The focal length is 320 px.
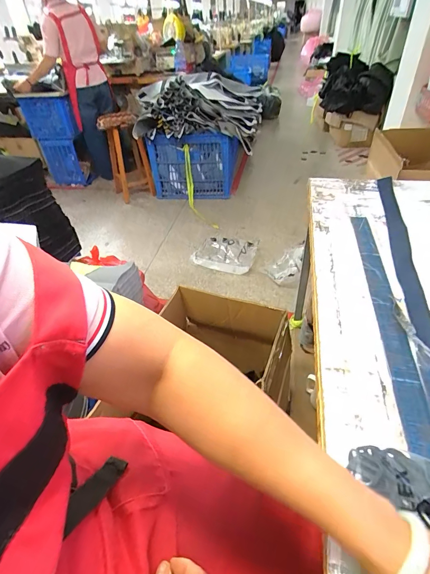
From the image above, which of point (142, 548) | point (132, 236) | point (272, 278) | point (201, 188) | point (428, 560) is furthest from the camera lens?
point (201, 188)

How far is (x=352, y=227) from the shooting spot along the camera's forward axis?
2.400 feet

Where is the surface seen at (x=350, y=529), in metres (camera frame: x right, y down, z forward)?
(0.098, 0.176, 0.232)

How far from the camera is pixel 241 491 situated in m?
0.411

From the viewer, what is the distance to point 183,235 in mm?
2056

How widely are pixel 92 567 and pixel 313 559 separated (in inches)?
10.33

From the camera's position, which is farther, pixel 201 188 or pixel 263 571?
pixel 201 188

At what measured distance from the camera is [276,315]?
873 millimetres

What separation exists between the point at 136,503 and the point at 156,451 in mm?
72

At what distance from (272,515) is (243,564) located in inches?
2.37

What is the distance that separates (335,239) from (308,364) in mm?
575

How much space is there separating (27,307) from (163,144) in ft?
7.117

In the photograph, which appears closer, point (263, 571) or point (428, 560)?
point (428, 560)

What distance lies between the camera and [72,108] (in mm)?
2358

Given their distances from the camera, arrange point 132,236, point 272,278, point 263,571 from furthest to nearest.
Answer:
point 132,236 > point 272,278 > point 263,571

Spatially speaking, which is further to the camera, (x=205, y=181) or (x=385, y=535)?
(x=205, y=181)

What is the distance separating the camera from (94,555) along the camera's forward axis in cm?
27.7

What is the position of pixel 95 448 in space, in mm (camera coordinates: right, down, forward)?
(-142, 191, 381)

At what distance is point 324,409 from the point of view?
0.401 metres

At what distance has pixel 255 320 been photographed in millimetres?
935

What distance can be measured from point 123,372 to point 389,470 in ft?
0.904

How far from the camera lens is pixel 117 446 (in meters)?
0.396

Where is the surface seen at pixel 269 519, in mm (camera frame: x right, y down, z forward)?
(68, 288, 398)
